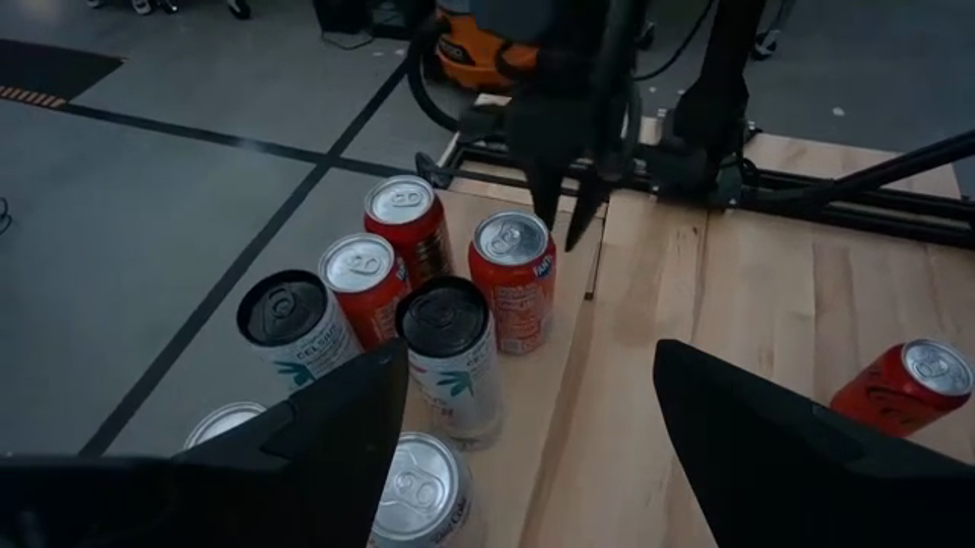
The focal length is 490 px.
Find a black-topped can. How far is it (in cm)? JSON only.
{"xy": [445, 321], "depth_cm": 27.8}
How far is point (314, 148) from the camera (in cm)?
225.0
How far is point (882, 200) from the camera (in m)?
0.68
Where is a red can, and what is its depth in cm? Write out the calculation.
Pixel: (911, 387)
Opposite edges: (882, 354), (923, 426)
Span in pixels = √((923 − 882)² + (426 − 354)²) = 83 px
Real span ≈ 7.3 cm
Distance from the camera = focal length × real span / span in pixels = 490 × 7.3 / 83 = 43.1 cm
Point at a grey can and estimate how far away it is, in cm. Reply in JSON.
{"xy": [428, 512], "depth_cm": 24.6}
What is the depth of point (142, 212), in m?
2.01
